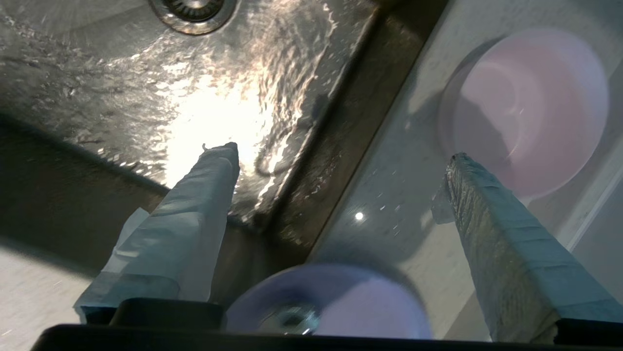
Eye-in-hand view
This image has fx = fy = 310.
camera range to the blurred shiny spoon at (291, 319) (centimetres): 27.3
the pale pink bowl at (530, 107) depth (centimetres): 27.3
nearest pick (point (60, 198), point (447, 150)): point (447, 150)
viewer distance to point (159, 155) (centimetres): 46.2
